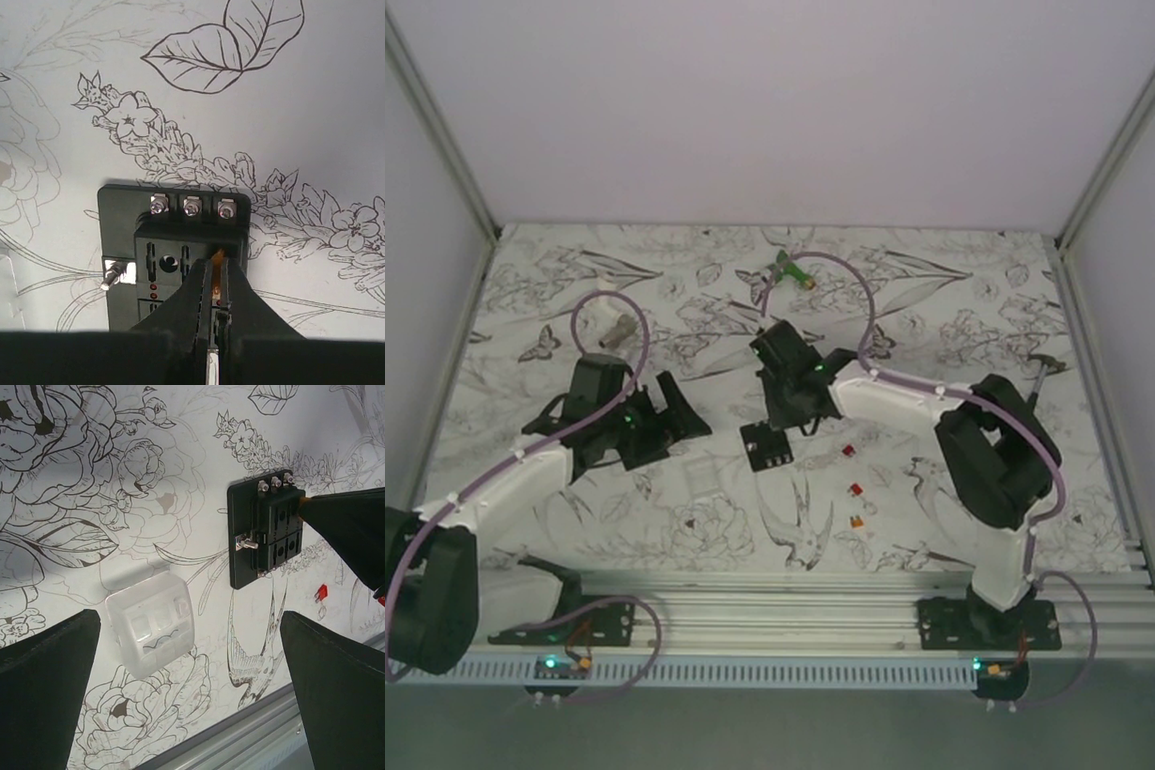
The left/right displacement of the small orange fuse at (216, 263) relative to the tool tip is 4mm right.
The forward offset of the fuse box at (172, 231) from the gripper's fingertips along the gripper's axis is 18mm.
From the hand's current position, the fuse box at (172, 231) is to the left.
